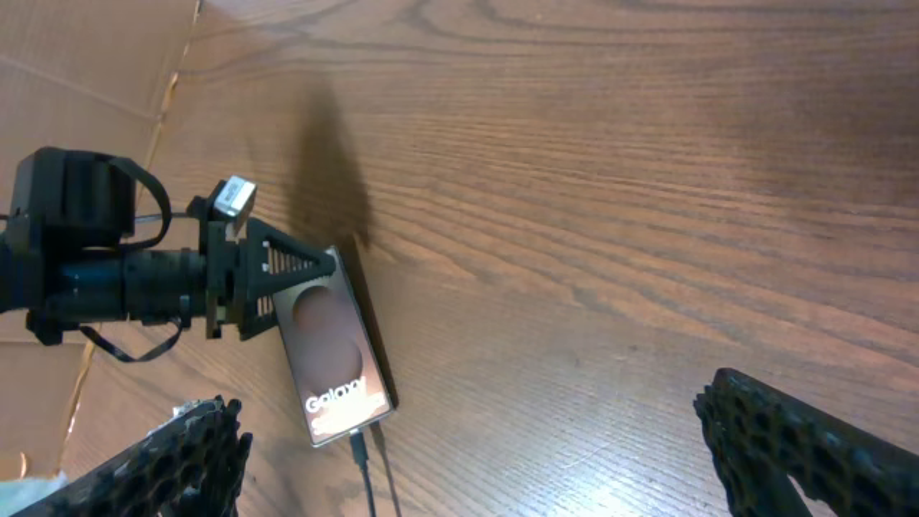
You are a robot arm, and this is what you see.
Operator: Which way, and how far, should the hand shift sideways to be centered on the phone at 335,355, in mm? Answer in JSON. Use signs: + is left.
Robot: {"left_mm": 106}
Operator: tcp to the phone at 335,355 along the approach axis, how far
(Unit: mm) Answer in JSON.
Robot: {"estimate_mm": 260}
